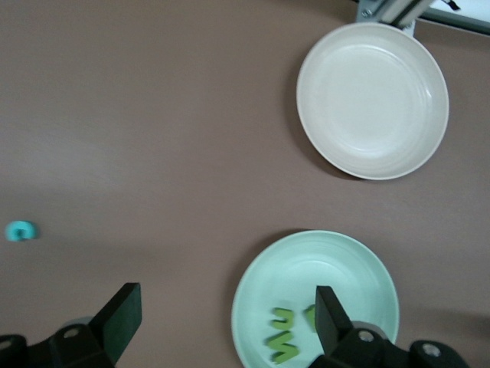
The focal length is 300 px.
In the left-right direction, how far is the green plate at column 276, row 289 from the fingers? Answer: Looks like 1.8 inches right.
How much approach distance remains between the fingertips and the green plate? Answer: I'd say 7.2 inches.
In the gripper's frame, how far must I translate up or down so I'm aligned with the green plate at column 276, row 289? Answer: It's 3.0 inches down in the gripper's frame.
